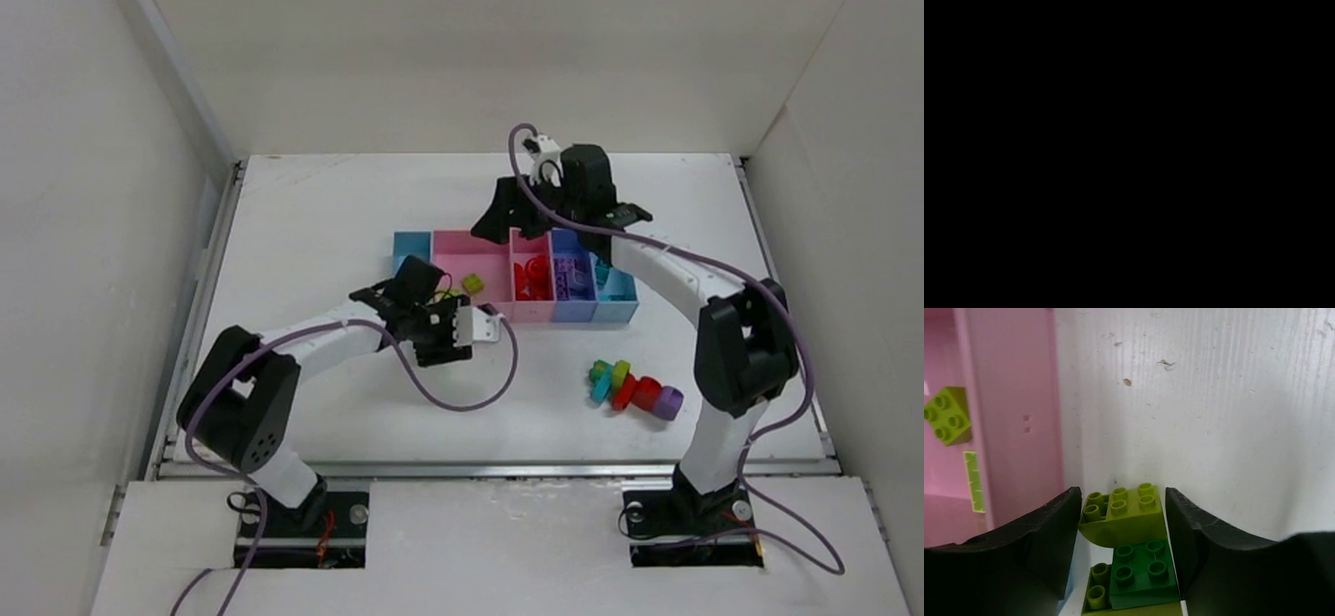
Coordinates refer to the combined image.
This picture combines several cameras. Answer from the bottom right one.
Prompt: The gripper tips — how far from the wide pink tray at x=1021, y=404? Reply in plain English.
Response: From the fingertips, the distance to the wide pink tray at x=1021, y=404 comes to 7.9cm.

